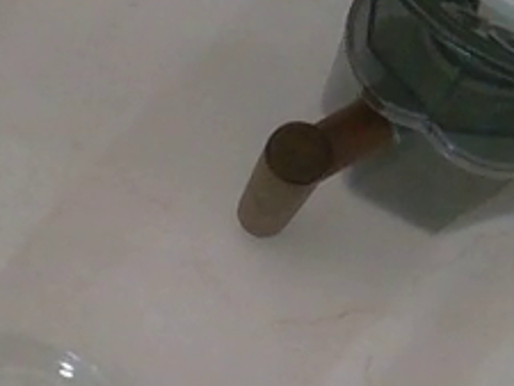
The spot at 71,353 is 0.0 in above the work surface.
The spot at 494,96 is 3.9 in above the work surface.
